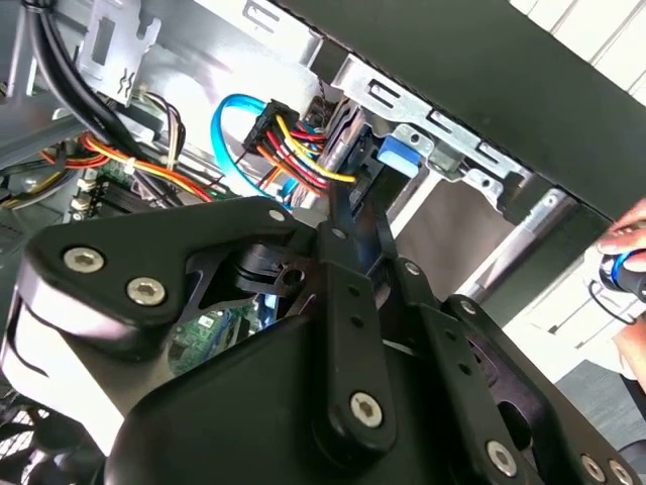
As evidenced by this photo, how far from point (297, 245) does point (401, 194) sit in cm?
7.1

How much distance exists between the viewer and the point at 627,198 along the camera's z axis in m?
0.15

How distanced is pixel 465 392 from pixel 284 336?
37 millimetres

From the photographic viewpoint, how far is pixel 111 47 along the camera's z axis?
23.3 cm

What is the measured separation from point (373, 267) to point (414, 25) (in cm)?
7.8

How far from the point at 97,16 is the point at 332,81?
0.17 m

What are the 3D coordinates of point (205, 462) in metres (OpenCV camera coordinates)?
(-0.016, 0.030, 0.053)

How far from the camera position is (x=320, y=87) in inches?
11.18

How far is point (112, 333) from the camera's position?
0.214ft

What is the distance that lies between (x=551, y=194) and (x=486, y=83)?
5.5 cm

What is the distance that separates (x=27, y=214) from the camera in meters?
0.33

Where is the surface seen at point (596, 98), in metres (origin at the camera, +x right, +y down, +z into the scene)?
(0.091, -0.047, 0.132)

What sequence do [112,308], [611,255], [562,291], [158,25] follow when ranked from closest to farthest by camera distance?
[112,308], [158,25], [611,255], [562,291]

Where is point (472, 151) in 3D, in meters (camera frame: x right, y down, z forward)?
(0.055, -0.033, 0.146)

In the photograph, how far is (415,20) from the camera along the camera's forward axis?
12.3cm

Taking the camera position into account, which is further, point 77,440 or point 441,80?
point 77,440

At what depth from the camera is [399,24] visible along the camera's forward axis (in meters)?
0.12

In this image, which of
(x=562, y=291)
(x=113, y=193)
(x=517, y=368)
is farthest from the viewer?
(x=562, y=291)

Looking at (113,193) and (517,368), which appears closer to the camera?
(517,368)

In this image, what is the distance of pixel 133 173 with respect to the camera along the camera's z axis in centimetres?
24.3

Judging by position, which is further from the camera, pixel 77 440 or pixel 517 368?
pixel 77 440

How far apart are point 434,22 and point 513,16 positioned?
2.4cm

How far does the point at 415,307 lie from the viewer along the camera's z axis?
0.10 m
